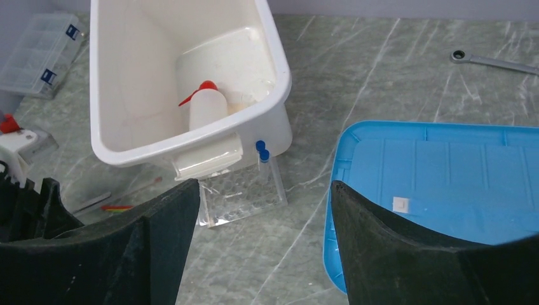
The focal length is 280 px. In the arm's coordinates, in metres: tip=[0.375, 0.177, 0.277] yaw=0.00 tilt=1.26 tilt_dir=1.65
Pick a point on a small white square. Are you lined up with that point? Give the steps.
Small white square: at (400, 203)
Spot straight below the gripper: (317, 233)
Gap right in the picture ~ 0.111 m
Gap up in the picture ~ 0.033 m
Picture right, in the arm's axes = (cos(yaw), sin(yaw)) = (cos(0.00), sin(0.00)) = (1.000, 0.000)
Picture up, in the arm's axes = (-sin(yaw), cos(yaw)) = (0.000, 1.000)
Move = gap right * picture right + gap up * picture up = 0.111 * (1.000, 0.000) + 0.033 * (0.000, 1.000) = (0.111, 0.033) m
Target = tip + move = (0.375, 0.177) + (0.111, 0.033) = (0.486, 0.210) m
Length of the move = sqrt(0.111**2 + 0.033**2) = 0.116 m
Lined up (within 0.02 m)? 0.116 >= 0.02, so no
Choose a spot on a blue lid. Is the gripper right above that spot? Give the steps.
Blue lid: at (445, 171)
Spot straight below the gripper: (317, 233)
Gap right in the picture ~ 0.174 m
Gap up in the picture ~ 0.073 m
Picture right, in the arm's axes = (cos(yaw), sin(yaw)) = (cos(0.00), sin(0.00)) = (1.000, 0.000)
Picture up, in the arm's axes = (-sin(yaw), cos(yaw)) = (0.000, 1.000)
Move = gap right * picture right + gap up * picture up = 0.174 * (1.000, 0.000) + 0.073 * (0.000, 1.000) = (0.174, 0.073) m
Target = tip + move = (0.375, 0.177) + (0.174, 0.073) = (0.549, 0.250) m
Length of the move = sqrt(0.174**2 + 0.073**2) = 0.189 m
Lined up (within 0.02 m)? 0.189 >= 0.02, so no
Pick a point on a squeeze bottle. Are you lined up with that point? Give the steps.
Squeeze bottle: at (207, 109)
Spot straight below the gripper: (317, 233)
Gap right in the picture ~ -0.147 m
Gap up in the picture ~ 0.174 m
Picture right, in the arm's axes = (cos(yaw), sin(yaw)) = (cos(0.00), sin(0.00)) = (1.000, 0.000)
Picture up, in the arm's axes = (-sin(yaw), cos(yaw)) = (0.000, 1.000)
Move = gap right * picture right + gap up * picture up = -0.147 * (1.000, 0.000) + 0.174 * (0.000, 1.000) = (-0.147, 0.174) m
Target = tip + move = (0.375, 0.177) + (-0.147, 0.174) = (0.228, 0.351) m
Length of the move = sqrt((-0.147)**2 + 0.174**2) = 0.228 m
Lined up (within 0.02 m)? 0.228 >= 0.02, so no
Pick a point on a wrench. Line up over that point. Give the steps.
Wrench: at (490, 60)
Spot straight below the gripper: (317, 233)
Gap right in the picture ~ 0.273 m
Gap up in the picture ~ 0.243 m
Picture right, in the arm's axes = (cos(yaw), sin(yaw)) = (cos(0.00), sin(0.00)) = (1.000, 0.000)
Picture up, in the arm's axes = (-sin(yaw), cos(yaw)) = (0.000, 1.000)
Move = gap right * picture right + gap up * picture up = 0.273 * (1.000, 0.000) + 0.243 * (0.000, 1.000) = (0.273, 0.243) m
Target = tip + move = (0.375, 0.177) + (0.273, 0.243) = (0.648, 0.420) m
Length of the move = sqrt(0.273**2 + 0.243**2) = 0.365 m
Lined up to begin with (within 0.02 m)? 0.365 >= 0.02, so no
